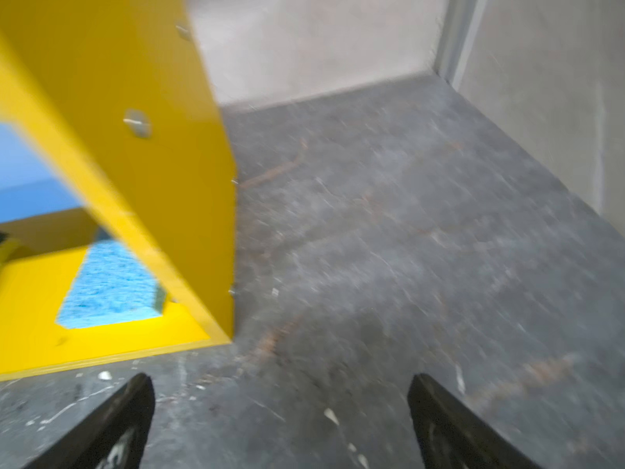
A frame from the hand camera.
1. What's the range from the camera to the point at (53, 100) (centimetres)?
6.2 cm from the camera.
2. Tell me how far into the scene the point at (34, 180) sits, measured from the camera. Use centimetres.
7.4 cm from the camera.
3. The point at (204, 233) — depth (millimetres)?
Roughly 164 mm.
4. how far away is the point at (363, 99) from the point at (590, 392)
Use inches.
Best guess: 13.7 in.
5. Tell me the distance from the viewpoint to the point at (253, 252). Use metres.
It's 0.231 m away.
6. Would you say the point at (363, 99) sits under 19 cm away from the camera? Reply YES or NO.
NO
